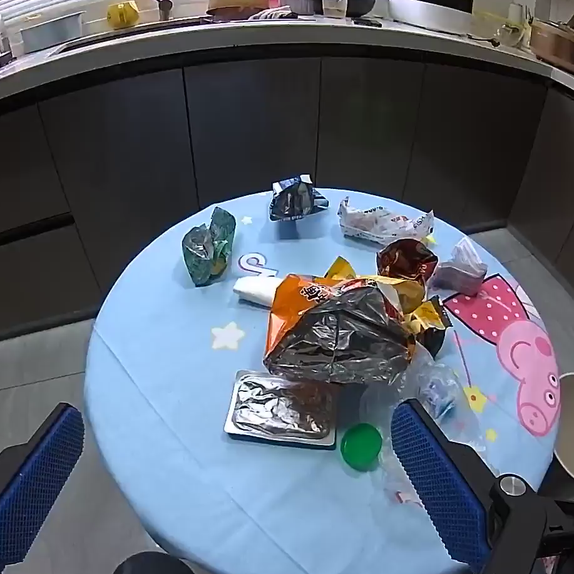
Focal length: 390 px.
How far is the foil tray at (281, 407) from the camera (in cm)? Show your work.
Physical span ≈ 9.9 cm
Opposite edges: (230, 403), (336, 418)
Span in the image = √((336 − 230)² + (418 − 403)²) = 107 px
Distance from the camera = focal length × physical span / span in the image = 390 × 9.9 / 107 = 36.1 cm
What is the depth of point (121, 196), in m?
0.926
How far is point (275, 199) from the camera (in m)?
0.489
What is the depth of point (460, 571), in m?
0.226
